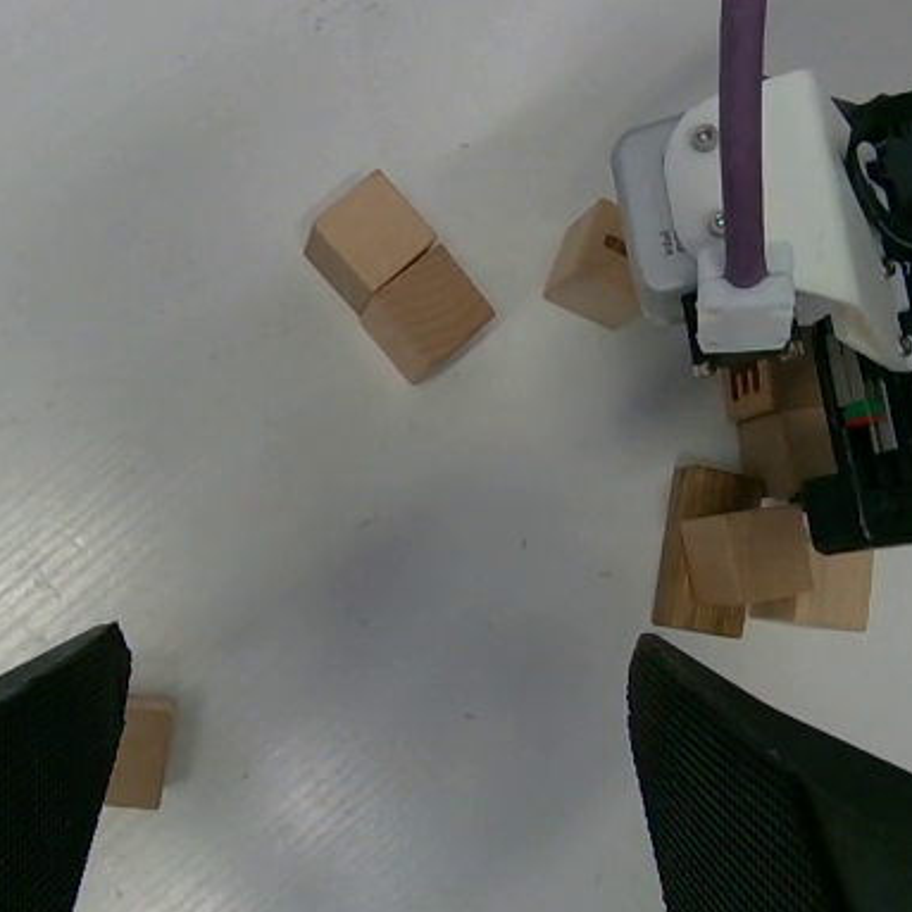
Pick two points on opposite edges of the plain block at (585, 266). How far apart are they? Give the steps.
Actual size: about 3.7 cm
Opposite edges: (576, 223), (597, 325)
Size in the image = sqrt((597 - 576)^2 + (325 - 223)^2) = 104 px
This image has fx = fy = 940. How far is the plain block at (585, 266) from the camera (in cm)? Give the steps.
Distance = focal length * actual size / size in the image = 940 * 3.7 / 104 = 33.4 cm
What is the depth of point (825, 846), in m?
0.08
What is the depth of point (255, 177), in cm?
32.1
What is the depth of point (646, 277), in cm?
20.2
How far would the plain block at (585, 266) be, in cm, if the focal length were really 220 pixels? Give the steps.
Distance = focal length * actual size / size in the image = 220 * 3.7 / 104 = 7.8 cm
